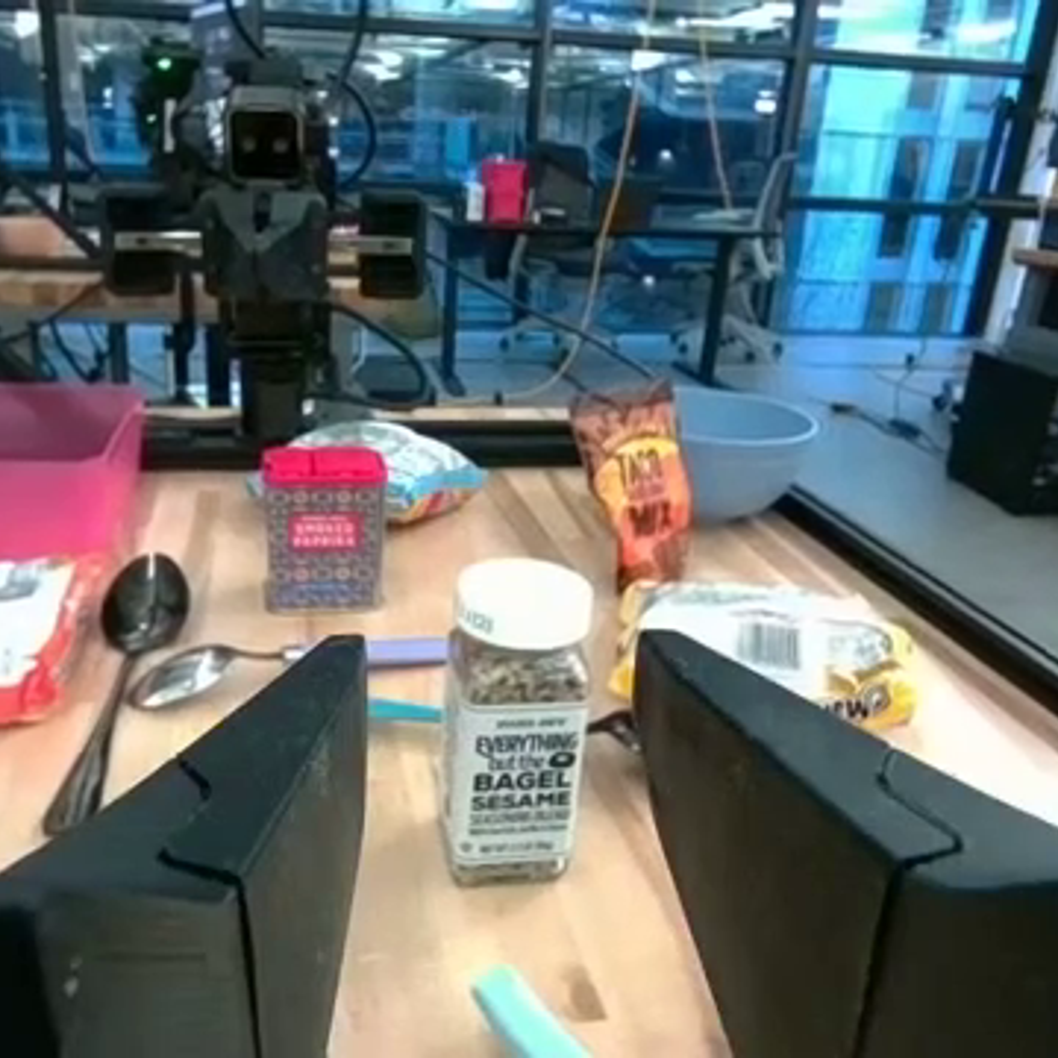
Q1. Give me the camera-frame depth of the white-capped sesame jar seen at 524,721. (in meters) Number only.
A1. 0.312

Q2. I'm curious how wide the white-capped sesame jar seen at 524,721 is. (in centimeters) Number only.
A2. 4.6

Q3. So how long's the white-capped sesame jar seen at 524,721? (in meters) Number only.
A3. 0.111

